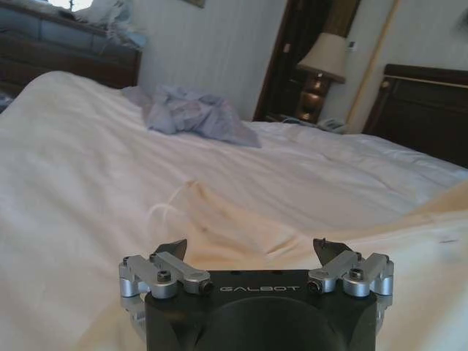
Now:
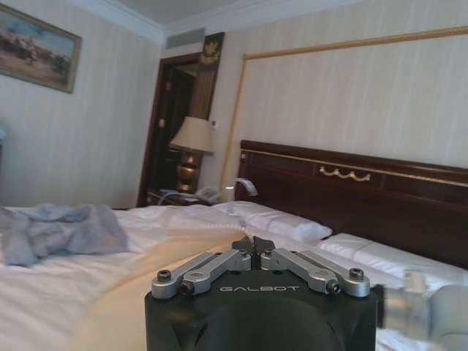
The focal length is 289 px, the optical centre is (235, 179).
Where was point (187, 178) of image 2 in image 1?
[310, 107]
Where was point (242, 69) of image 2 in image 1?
out of view
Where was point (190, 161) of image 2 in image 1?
[317, 87]
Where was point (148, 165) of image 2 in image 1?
[266, 93]
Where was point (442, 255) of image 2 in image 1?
out of view
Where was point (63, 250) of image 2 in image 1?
[198, 130]
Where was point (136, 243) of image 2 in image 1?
[265, 144]
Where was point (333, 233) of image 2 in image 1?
out of view
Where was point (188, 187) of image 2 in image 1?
[309, 116]
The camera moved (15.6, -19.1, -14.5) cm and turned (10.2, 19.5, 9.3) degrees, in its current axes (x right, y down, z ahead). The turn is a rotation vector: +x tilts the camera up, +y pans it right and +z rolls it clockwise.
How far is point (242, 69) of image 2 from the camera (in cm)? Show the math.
Same point in image 1: out of view, so can't triangulate
Depth ≈ 275.9 cm
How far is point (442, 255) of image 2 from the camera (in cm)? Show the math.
Same point in image 1: out of view, so can't triangulate
Depth ≈ 159.0 cm
